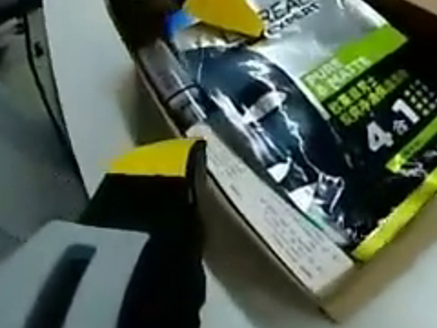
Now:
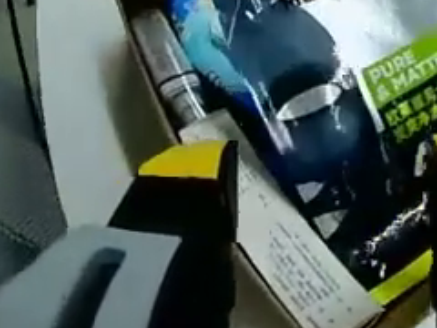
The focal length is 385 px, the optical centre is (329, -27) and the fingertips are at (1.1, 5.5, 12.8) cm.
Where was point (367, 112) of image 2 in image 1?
[312, 107]
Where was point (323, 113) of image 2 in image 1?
[275, 112]
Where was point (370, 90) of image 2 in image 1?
[311, 90]
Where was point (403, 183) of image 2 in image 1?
[361, 157]
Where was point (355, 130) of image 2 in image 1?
[305, 121]
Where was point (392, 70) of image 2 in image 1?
[324, 73]
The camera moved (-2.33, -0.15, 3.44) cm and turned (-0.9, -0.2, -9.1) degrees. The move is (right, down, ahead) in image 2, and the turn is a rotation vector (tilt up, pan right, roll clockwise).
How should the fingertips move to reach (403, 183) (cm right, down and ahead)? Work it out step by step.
Match in image 1: (361, 157)
Lens distortion: too large to triangulate
Estimated depth ≈ 13.7 cm
Right of the camera ≈ 3.0 cm
Down from the camera ≈ 8.5 cm
Offset = (right, down, depth) - fingertips = (3.0, 8.5, 13.7) - (1.1, 5.5, 12.8) = (1.9, 3.0, 0.9) cm
Would closing now pinch that exact spot? no
